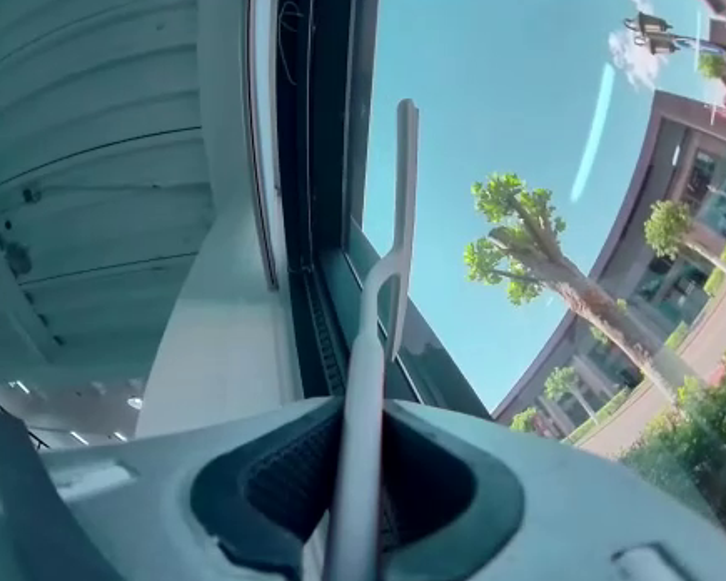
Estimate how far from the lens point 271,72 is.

Around 248 millimetres.

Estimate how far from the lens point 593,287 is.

Around 2236 millimetres.

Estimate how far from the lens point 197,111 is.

Around 897 millimetres.

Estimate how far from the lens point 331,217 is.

Around 424 millimetres.

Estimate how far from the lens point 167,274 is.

Around 1317 millimetres.

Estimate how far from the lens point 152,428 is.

Around 245 millimetres.

